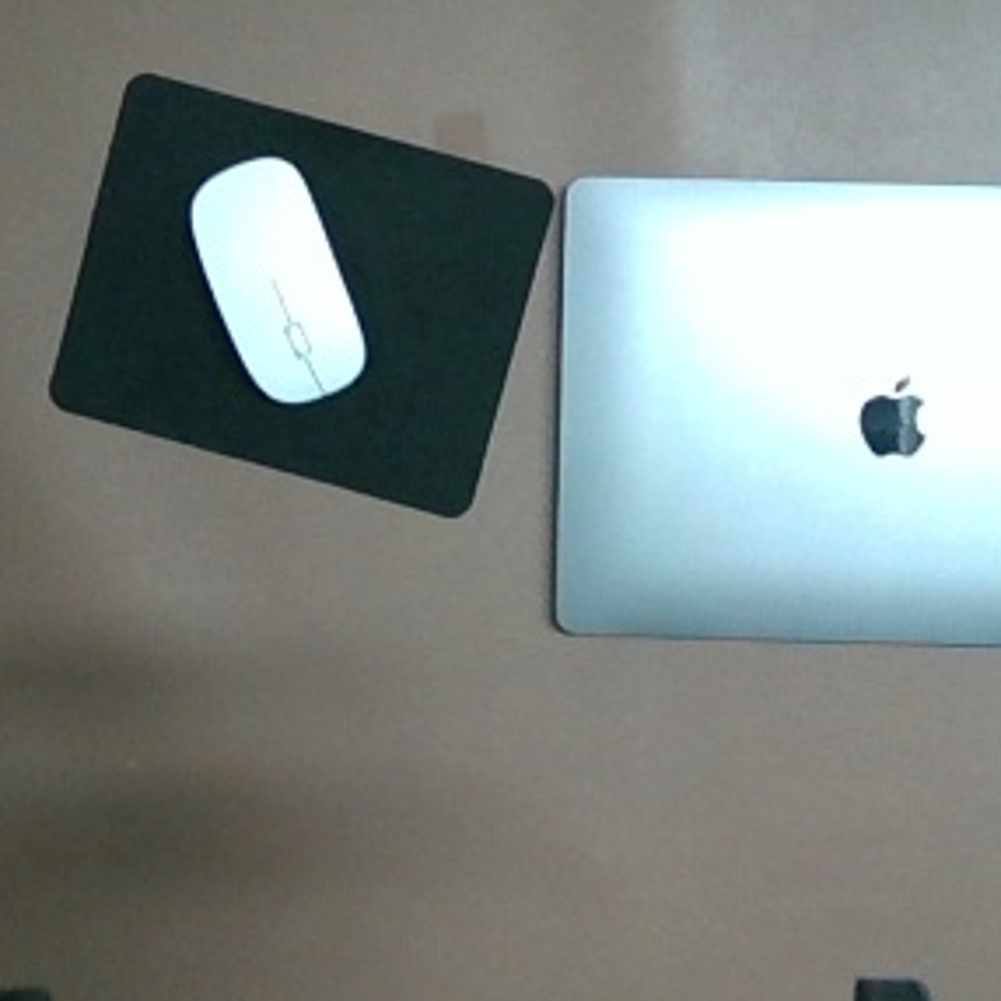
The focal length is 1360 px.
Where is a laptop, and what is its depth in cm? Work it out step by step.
Location: (873, 414)
Opposite edges: (887, 640), (897, 188)
Size in the image = √((897 - 887)² + (640 - 188)²) = 452 px
Actual size ≈ 20.8 cm
Distance = focal length · actual size / size in the image = 1360 · 20.8 / 452 = 62.6 cm
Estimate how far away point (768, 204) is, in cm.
62.1
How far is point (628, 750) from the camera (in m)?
0.646
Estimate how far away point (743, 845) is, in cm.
64.7
